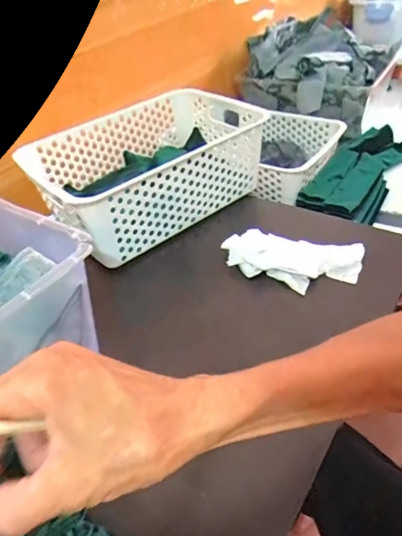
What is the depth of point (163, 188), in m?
0.53
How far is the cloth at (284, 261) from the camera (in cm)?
48.3
